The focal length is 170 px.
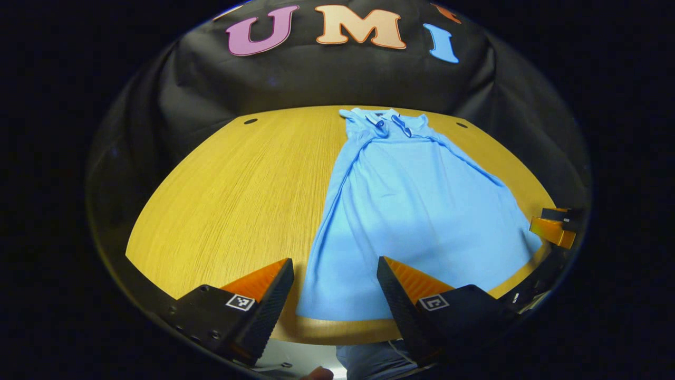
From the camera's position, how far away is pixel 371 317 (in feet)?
0.366

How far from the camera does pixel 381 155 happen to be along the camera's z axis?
28.8 cm

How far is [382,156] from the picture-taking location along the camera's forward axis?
0.286m

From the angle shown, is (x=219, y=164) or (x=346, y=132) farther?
(x=346, y=132)

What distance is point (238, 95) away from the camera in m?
0.507

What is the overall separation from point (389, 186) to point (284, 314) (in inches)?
8.83

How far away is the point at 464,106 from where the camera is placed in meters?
0.511

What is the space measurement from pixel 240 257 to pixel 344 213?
0.457ft

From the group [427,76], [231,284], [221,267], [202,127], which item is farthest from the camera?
[202,127]

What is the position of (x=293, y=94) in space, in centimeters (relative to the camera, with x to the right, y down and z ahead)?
(-17.3, -43.8, 54.6)

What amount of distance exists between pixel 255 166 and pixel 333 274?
0.810 ft

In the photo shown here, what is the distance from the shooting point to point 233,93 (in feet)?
1.613

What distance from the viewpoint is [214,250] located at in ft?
0.515

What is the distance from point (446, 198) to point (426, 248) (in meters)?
0.100

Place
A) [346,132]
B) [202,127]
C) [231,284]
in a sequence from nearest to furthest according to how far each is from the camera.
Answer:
[231,284] < [346,132] < [202,127]

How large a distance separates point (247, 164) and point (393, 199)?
26.9 centimetres

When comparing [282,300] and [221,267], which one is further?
[221,267]

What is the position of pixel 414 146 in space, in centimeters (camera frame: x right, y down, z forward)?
(16.4, -11.0, 32.0)

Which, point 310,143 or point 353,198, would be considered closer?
point 353,198

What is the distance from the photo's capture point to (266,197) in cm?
22.5

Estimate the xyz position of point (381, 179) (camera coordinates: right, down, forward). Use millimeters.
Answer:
(66, -21, 244)

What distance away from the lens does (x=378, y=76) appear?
48.3cm

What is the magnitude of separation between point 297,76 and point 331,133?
14.93 inches
